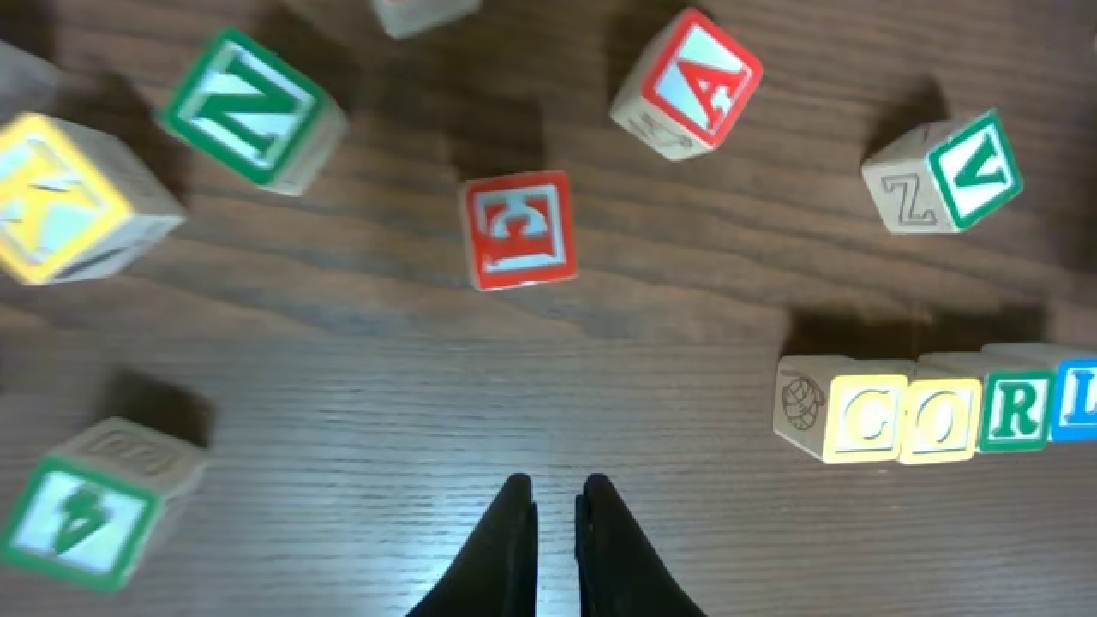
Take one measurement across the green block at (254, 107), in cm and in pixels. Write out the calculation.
True size ≈ 2.9 cm
Edges: (218, 159), (285, 64)
Size in pixels = √((285 - 218)² + (159 - 64)²) = 116 px
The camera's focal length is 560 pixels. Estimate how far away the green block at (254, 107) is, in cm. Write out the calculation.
Depth = focal length × true size / size in pixels = 560 × 2.9 / 116 = 14.0 cm
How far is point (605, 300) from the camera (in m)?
0.192
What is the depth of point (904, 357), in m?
0.219
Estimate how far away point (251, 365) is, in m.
0.173
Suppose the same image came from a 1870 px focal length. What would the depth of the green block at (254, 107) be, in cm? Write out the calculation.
Depth = focal length × true size / size in pixels = 1870 × 2.9 / 116 = 46.8 cm
